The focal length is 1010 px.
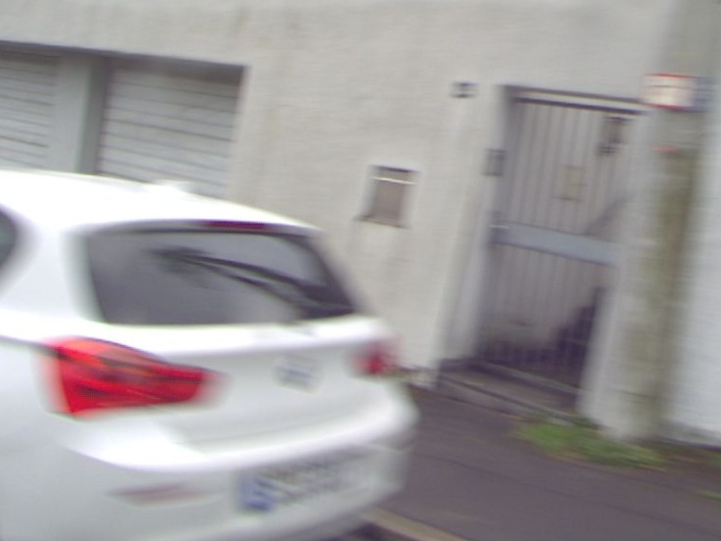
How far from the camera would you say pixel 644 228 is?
6448 millimetres

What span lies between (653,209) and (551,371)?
176 centimetres

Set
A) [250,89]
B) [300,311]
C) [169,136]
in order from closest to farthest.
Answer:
1. [300,311]
2. [250,89]
3. [169,136]

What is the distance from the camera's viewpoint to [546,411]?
6.58 metres

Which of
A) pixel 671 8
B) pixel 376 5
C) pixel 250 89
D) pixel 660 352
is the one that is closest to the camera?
pixel 660 352

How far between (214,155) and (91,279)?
6.96m

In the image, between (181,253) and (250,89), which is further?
(250,89)

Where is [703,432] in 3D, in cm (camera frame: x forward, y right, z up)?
(603, 212, -96)

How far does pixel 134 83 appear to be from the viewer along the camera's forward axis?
36.8ft

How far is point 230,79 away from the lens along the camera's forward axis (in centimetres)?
999

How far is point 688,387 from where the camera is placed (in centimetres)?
615

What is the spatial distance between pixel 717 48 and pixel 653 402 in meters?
2.05

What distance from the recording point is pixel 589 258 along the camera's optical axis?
6.91m

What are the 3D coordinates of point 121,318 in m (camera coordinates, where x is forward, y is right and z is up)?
(3.29, -0.74, -0.14)

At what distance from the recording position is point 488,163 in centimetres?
731

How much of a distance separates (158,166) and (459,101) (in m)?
4.41

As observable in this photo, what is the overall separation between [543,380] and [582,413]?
1212mm

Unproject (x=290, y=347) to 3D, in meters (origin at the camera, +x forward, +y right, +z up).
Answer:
(3.46, -0.22, -0.25)

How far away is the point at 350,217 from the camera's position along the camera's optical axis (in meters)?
8.01

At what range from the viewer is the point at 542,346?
8.21 m

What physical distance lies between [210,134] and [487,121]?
12.5 ft

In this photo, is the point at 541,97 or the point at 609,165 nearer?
the point at 541,97

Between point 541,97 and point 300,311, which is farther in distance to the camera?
point 541,97
